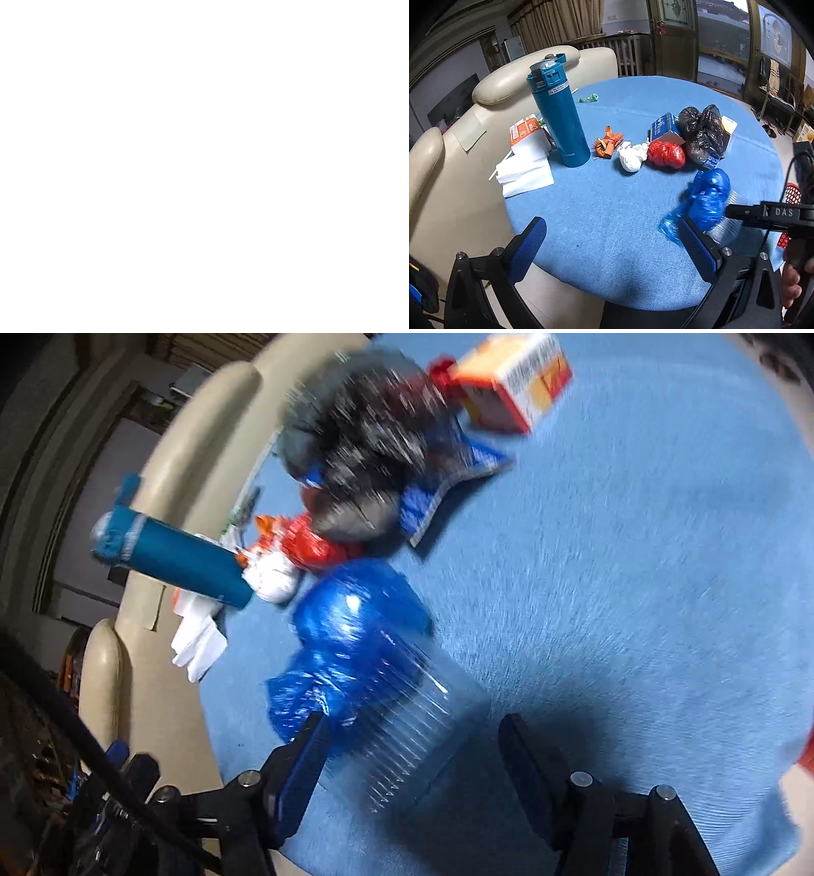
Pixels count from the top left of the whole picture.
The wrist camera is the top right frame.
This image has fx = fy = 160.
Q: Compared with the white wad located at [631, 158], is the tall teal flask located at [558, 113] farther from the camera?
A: no
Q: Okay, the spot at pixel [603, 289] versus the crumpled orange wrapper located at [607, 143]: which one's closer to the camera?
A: Closer: the spot at pixel [603, 289]
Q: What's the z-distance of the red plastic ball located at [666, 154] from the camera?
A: 26.9 centimeters, roughly.
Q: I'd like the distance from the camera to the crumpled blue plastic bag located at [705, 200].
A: I'd estimate 18.0 centimeters.
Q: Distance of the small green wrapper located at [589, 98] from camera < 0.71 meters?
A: yes
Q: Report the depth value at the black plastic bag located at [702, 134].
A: 24.8 centimeters, roughly.
